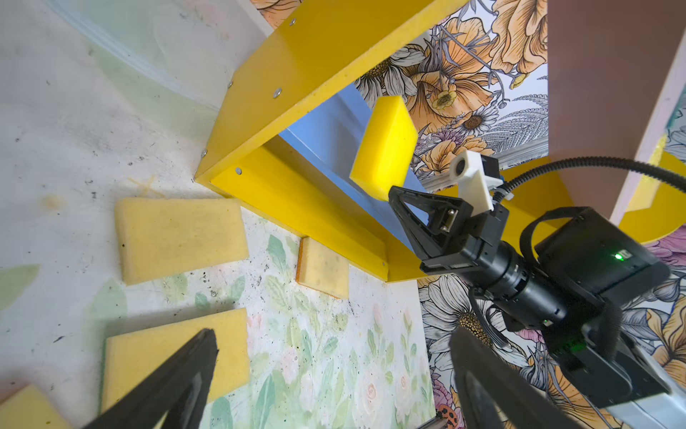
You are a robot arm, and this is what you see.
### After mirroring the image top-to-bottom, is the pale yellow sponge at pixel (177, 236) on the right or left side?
left

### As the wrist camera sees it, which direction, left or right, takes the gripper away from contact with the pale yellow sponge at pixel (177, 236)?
right

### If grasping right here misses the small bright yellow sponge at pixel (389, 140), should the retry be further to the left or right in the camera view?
right

